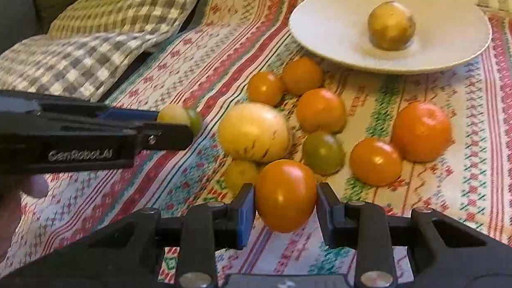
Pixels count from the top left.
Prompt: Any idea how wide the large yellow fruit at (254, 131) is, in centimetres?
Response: 5.2 centimetres.

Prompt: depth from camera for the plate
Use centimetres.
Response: 33.9 centimetres.

